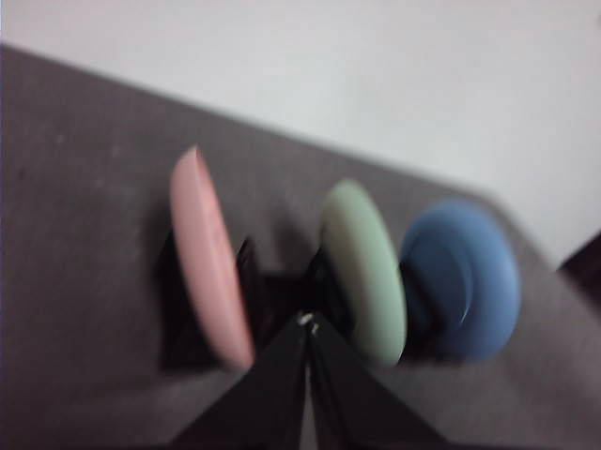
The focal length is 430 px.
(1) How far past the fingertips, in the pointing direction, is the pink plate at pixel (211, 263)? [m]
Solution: 0.154
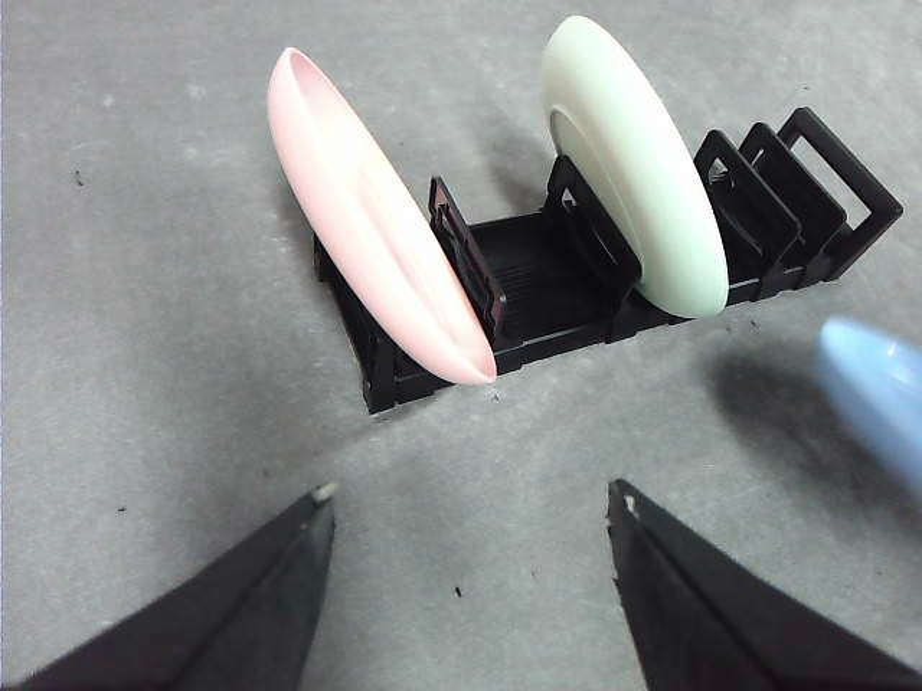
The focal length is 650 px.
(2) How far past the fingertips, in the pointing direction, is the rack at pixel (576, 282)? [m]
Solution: 0.350
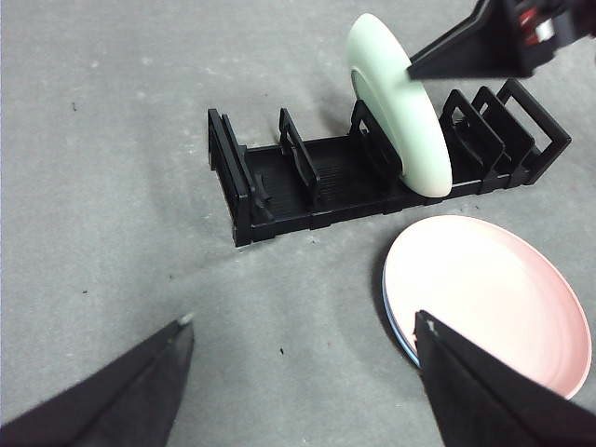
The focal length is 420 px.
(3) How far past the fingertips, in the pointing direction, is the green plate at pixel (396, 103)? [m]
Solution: 0.258
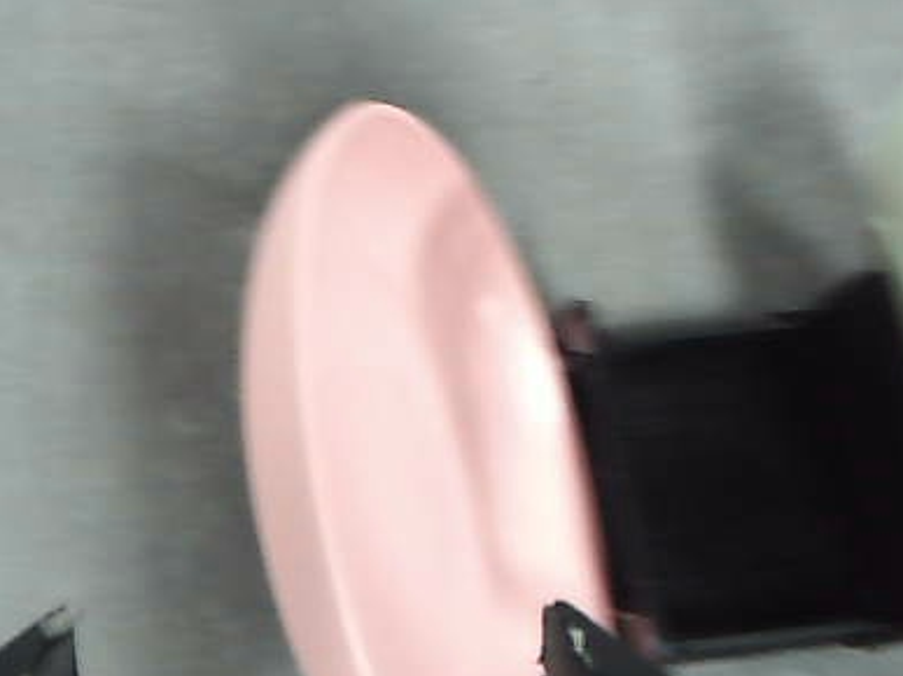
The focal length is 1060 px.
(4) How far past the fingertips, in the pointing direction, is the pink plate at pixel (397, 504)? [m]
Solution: 0.167
